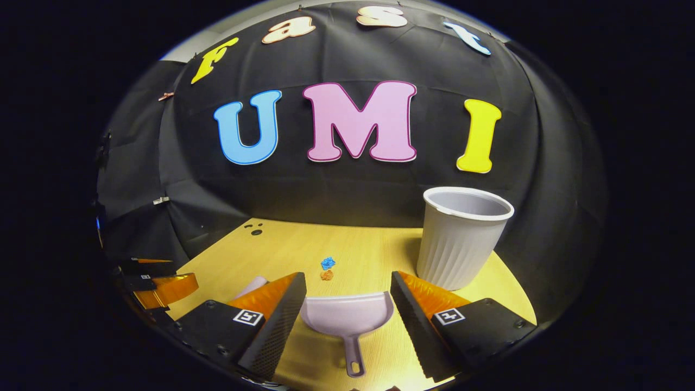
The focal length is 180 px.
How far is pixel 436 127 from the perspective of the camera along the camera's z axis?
18.87 inches

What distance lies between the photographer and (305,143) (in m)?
0.54

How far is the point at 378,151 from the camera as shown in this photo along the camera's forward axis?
53.6 cm

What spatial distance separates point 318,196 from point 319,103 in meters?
0.38

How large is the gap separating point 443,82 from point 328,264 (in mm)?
778

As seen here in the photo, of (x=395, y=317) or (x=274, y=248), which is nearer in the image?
(x=395, y=317)

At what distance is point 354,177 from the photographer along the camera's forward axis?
58.8 cm

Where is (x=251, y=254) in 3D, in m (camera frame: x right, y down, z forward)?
(-0.322, 0.206, 0.487)

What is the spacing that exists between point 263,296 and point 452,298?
0.427ft

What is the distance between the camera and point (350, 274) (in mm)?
437

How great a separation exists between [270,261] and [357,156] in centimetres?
46.9

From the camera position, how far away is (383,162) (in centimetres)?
55.3

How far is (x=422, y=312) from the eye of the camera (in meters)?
0.07

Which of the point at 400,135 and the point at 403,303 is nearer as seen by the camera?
the point at 403,303

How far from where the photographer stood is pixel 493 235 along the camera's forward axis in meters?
0.25

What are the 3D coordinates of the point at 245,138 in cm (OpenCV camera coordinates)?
(-37.9, -25.8, 52.2)

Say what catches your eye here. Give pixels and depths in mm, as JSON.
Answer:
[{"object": "white ribbed garbage bin", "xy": [461, 239], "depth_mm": 282}, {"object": "matching dustpan", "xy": [347, 317], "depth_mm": 295}]

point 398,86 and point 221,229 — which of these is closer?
point 398,86
